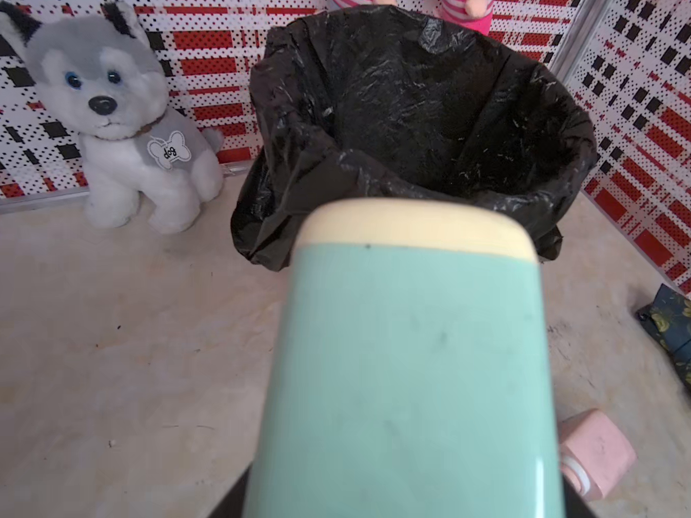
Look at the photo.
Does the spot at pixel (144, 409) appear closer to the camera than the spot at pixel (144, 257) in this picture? yes
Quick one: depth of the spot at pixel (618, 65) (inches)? 22.9
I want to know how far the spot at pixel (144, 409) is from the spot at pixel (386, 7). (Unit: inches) 16.9
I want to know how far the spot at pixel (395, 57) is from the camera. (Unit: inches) 12.8
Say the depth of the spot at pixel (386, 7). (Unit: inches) 11.6
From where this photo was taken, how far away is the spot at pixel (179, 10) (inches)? 17.5
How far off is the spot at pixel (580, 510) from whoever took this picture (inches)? 2.2
